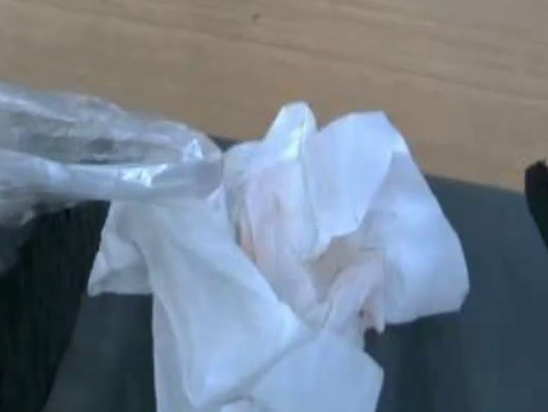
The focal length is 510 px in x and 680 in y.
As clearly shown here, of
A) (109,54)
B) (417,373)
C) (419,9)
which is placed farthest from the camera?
(419,9)

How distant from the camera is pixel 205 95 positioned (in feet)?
0.548

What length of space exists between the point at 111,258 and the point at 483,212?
0.373 feet

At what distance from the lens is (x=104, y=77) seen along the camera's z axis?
0.163m

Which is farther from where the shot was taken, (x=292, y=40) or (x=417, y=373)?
(x=292, y=40)

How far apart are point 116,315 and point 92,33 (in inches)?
3.16

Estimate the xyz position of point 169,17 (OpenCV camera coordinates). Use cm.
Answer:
(-3.8, -5.1, 18.2)

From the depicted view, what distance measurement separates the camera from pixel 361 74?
7.26 inches

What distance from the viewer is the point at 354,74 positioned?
0.184 m

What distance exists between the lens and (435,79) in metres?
0.190

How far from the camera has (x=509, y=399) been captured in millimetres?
136

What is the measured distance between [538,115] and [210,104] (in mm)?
124

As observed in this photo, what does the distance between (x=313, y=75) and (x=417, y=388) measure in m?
0.088

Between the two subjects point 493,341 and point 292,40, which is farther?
point 292,40

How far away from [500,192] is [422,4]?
7.5 centimetres

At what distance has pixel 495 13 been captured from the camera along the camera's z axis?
21.7 cm

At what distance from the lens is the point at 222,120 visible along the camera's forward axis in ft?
0.534

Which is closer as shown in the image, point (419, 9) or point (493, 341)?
point (493, 341)

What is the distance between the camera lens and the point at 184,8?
18.5 centimetres

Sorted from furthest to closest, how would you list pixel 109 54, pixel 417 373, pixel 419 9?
1. pixel 419 9
2. pixel 109 54
3. pixel 417 373

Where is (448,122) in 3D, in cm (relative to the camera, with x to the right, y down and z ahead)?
(6.2, -2.2, 18.1)

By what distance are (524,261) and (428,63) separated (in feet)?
0.223

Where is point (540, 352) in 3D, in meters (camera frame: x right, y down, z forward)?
(0.075, 0.031, 0.143)
